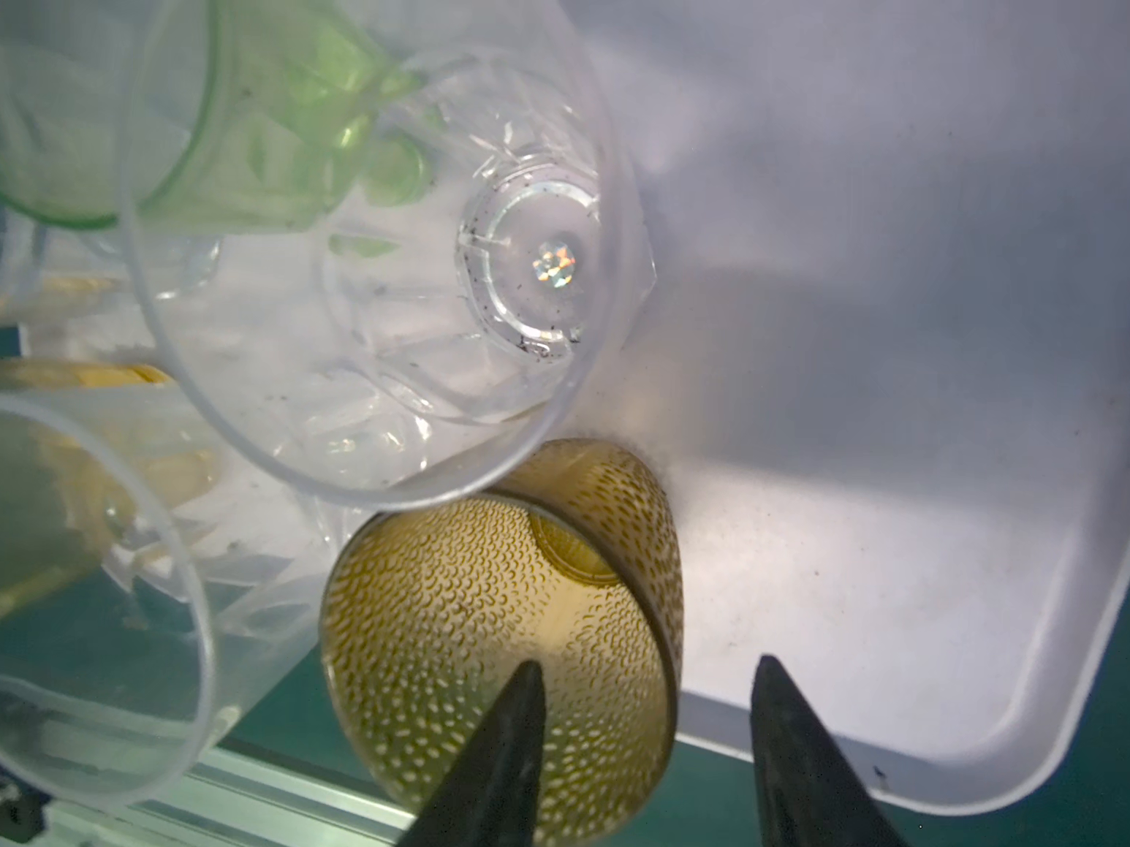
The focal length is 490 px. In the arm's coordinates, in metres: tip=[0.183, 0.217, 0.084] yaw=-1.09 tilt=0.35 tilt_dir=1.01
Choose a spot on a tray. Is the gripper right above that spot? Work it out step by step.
Tray: pixel (954, 196)
Going straight down, the gripper lands at: (678, 539)
Gap right in the image ≈ 0.073 m
Gap up in the image ≈ 0.099 m
Image right, in the arm's axes = (cos(yaw), sin(yaw)) = (cos(-1.09), sin(-1.09)) = (0.462, -0.887)
Image up, in the arm's axes = (-sin(yaw), cos(yaw)) = (0.887, 0.462)
Move = gap right × image right + gap up × image up = 0.073 × (0.462, -0.887) + 0.099 × (0.887, 0.462) = (0.122, -0.019) m
Target = tip + move = (0.183, 0.217) + (0.122, -0.019) = (0.305, 0.198) m
Length of the move = √(0.122² + (-0.019)²) = 0.123 m
Lined up (within 0.02 m)? 0.123 ≥ 0.02, so no
